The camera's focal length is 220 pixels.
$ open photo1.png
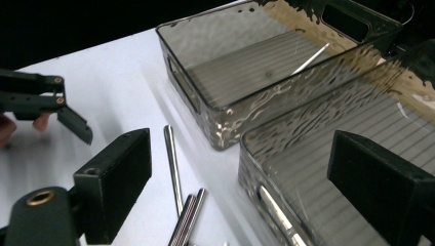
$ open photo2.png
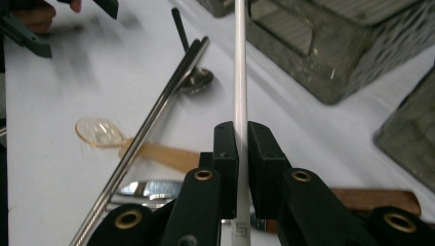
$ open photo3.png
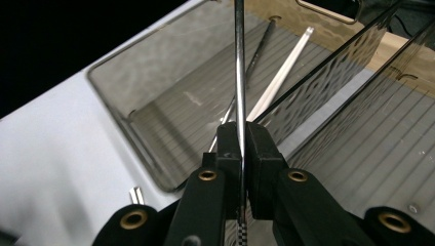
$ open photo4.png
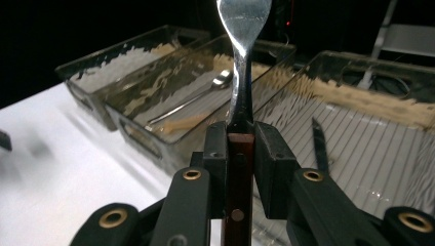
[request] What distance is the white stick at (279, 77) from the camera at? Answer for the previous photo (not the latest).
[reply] 25.9 cm.
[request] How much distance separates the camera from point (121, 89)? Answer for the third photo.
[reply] 24.3 cm.
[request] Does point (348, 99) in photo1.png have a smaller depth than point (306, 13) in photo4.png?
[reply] Yes.
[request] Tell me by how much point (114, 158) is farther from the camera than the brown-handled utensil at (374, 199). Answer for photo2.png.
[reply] 5.4 cm.
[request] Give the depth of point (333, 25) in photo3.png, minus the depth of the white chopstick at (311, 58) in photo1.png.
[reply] -7.4 cm.
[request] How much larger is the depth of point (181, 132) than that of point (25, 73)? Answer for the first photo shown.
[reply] 6.7 cm.
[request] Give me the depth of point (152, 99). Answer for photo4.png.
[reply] 38.9 cm.
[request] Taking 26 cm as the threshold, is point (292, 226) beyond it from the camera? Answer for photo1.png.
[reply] No.
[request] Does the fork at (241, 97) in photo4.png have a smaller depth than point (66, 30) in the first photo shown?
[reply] Yes.
